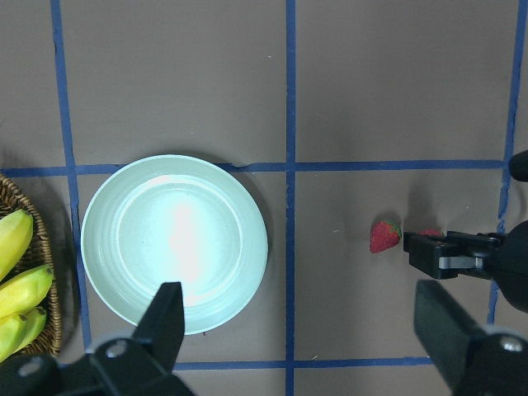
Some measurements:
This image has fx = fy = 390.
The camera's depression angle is 79°.
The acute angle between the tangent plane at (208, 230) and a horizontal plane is 1°.
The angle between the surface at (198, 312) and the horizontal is 29°.
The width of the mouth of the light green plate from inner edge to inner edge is 18.3 centimeters.
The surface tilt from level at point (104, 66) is 0°.
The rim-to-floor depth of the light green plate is 1.9 centimeters.
